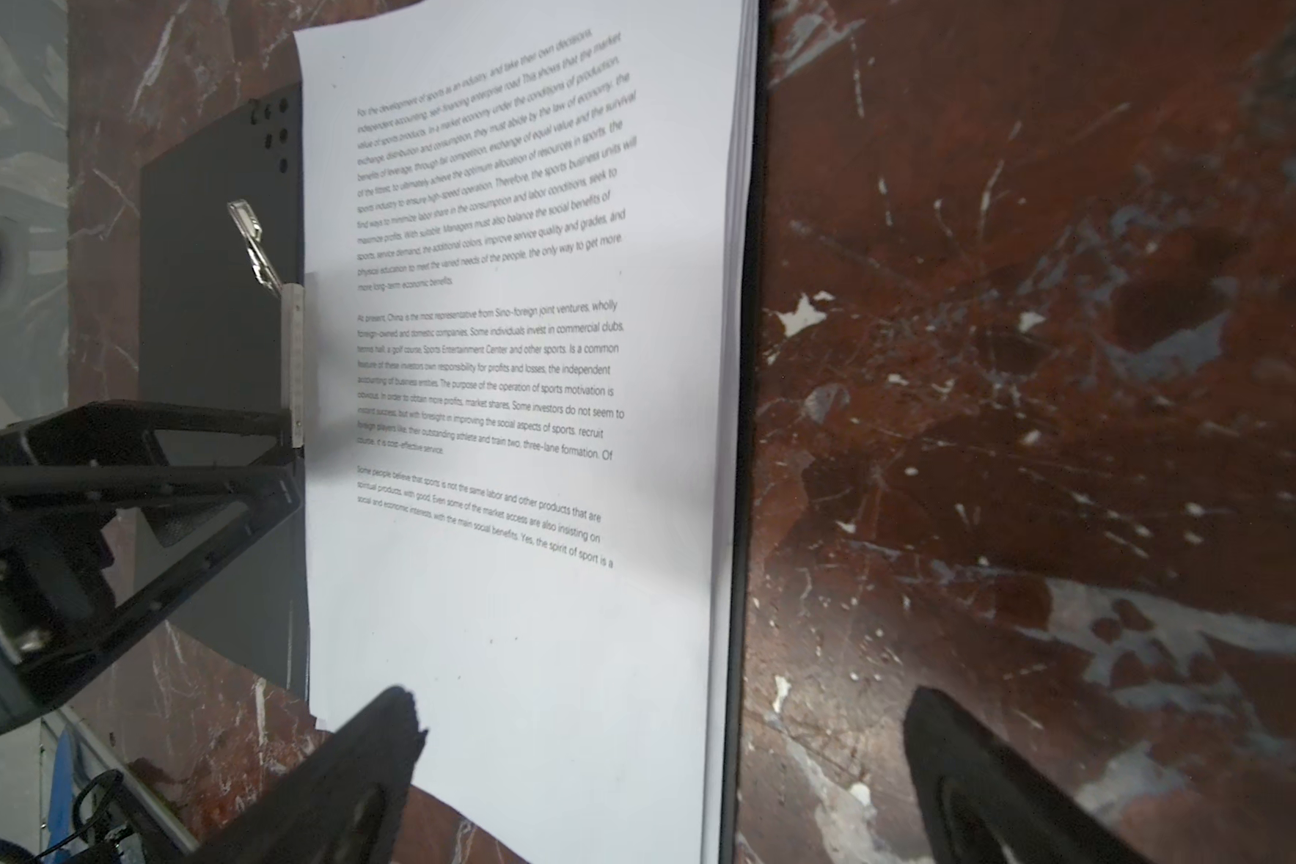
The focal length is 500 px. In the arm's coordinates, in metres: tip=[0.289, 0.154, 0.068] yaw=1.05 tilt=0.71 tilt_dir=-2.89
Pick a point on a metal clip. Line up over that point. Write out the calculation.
Metal clip: pixel (241, 211)
Where the gripper would land: (754, 614)
Error right in the image ≈ -0.300 m
Error up in the image ≈ 0.173 m
Image right, in the arm's axes = (cos(yaw), sin(yaw)) = (cos(1.05), sin(1.05)) = (0.498, 0.867)
Image up, in the arm's axes = (-sin(yaw), cos(yaw)) = (-0.867, 0.498)
Move = error right × image right + error up × image up = -0.300 × (0.498, 0.867) + 0.173 × (-0.867, 0.498) = (-0.299, -0.174) m
Goal = tip + move = (0.289, 0.154) + (-0.299, -0.174) = (-0.010, -0.020) m
Distance to move = √((-0.299)² + (-0.174)²) = 0.346 m
Lined up before the move (within 0.02 m)? 0.346 ≥ 0.02, so no
